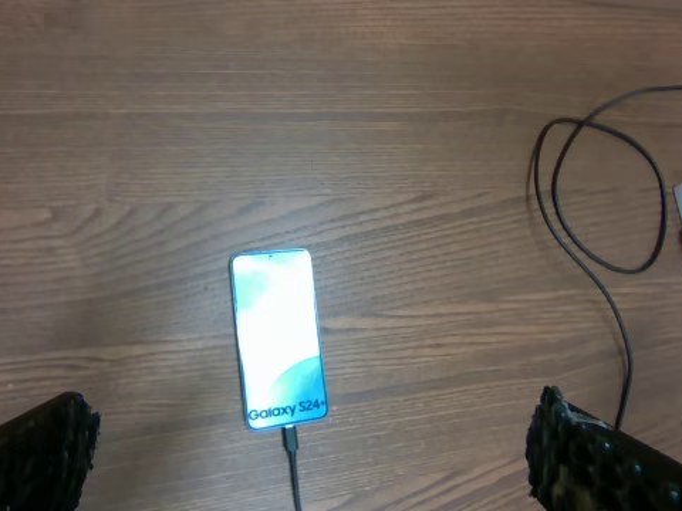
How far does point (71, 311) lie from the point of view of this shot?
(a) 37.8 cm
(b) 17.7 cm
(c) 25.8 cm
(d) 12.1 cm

(a) 37.8 cm

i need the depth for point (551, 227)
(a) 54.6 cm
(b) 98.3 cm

(a) 54.6 cm

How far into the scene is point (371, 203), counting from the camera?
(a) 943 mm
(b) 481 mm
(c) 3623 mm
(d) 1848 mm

(b) 481 mm

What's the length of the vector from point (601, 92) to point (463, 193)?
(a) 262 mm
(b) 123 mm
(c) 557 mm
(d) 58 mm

(a) 262 mm

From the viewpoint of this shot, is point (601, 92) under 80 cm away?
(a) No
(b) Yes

(b) Yes

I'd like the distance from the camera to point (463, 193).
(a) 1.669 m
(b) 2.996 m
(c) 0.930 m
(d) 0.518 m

(d) 0.518 m

